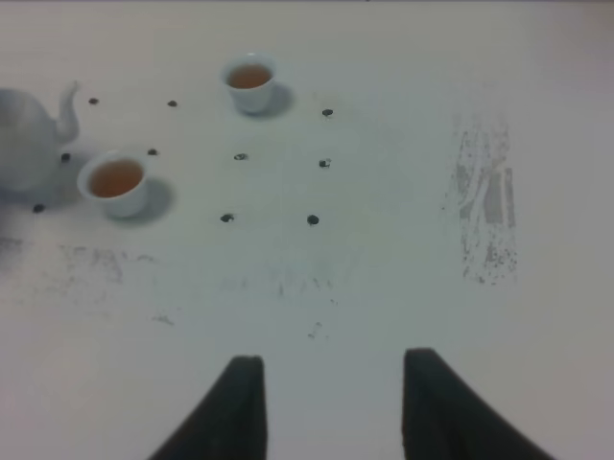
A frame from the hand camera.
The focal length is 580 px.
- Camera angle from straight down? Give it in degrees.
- About 40°
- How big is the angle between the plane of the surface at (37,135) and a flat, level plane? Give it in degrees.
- About 81°
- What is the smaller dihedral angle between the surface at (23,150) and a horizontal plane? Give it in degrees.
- About 76°
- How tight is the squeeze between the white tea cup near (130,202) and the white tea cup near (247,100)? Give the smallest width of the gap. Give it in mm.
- About 110 millimetres
